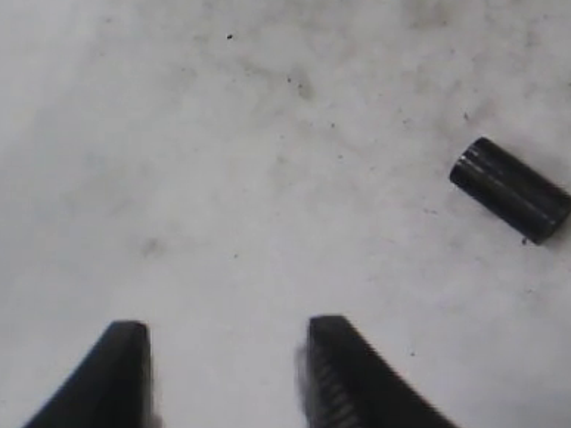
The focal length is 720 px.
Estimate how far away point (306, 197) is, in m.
0.266
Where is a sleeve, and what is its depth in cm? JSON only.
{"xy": [511, 191], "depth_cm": 22.2}
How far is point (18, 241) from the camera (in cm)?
32.7
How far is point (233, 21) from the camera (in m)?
0.289
